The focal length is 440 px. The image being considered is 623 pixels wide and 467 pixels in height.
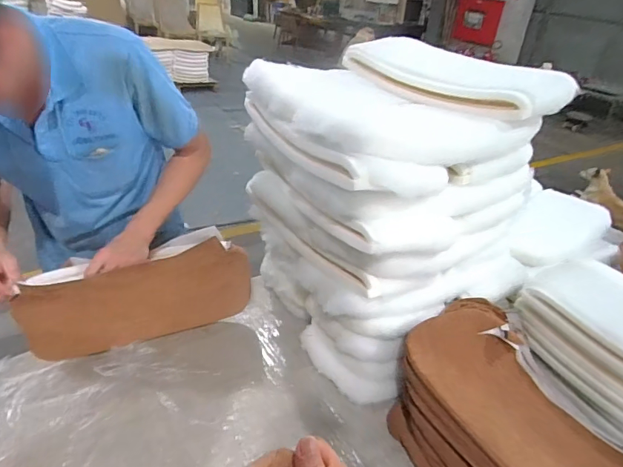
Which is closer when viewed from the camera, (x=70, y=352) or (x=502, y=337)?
(x=502, y=337)

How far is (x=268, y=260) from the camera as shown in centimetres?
112.9

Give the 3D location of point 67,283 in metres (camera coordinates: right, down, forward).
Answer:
(-0.459, 0.094, 0.840)

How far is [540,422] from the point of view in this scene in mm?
764

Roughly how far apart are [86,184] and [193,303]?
0.33 meters

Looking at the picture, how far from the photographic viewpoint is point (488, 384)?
806 millimetres

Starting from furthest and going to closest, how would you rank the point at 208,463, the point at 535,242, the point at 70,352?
the point at 535,242, the point at 70,352, the point at 208,463

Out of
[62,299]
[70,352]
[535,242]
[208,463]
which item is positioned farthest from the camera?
[535,242]

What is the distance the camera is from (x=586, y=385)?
842mm

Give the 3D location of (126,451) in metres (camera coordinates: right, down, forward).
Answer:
(-0.322, 0.380, 0.776)

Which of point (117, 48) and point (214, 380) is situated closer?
point (117, 48)

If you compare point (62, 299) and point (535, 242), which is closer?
point (62, 299)

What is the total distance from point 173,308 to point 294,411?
1.120ft

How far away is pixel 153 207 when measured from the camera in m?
0.94

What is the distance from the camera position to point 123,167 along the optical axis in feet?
2.98

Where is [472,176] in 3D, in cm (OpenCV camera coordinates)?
(28.8, -10.2, 78.9)

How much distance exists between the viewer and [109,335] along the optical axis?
0.95 metres

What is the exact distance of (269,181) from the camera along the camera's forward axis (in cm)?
95.1

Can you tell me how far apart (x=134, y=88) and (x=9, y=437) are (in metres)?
0.64

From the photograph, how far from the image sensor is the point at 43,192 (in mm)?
944

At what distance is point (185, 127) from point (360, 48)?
0.44m

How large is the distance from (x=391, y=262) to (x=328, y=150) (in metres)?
0.21

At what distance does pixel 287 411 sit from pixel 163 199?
50.3cm
